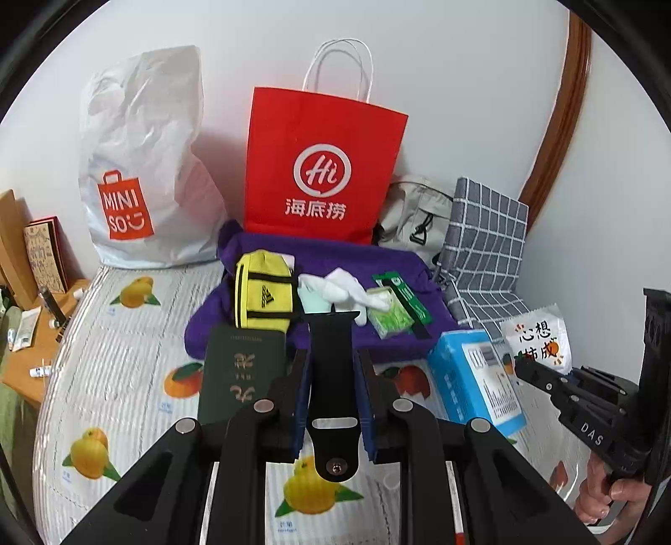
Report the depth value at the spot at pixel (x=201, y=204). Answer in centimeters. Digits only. 31.5
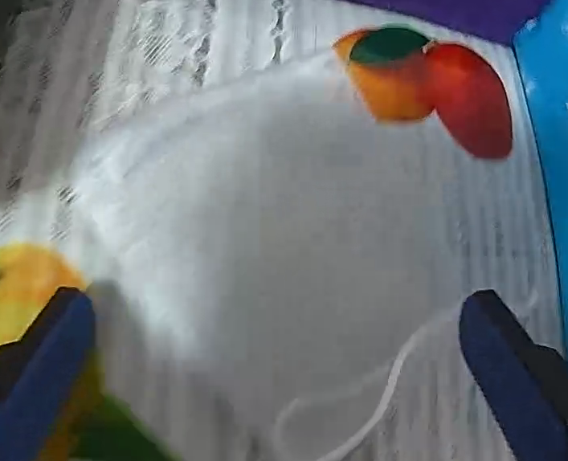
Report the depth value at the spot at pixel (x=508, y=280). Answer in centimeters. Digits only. 16.1
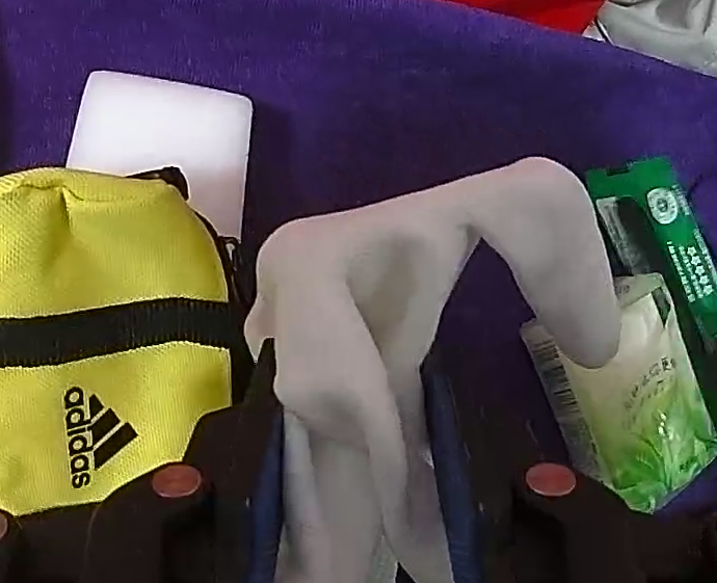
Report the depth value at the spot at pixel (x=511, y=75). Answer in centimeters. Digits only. 22.8
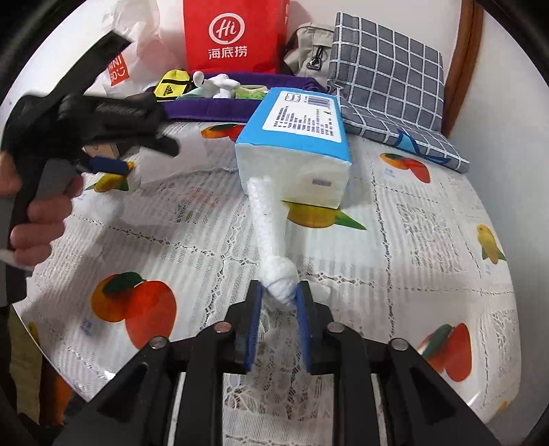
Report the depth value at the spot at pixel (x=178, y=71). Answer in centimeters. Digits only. 29.8
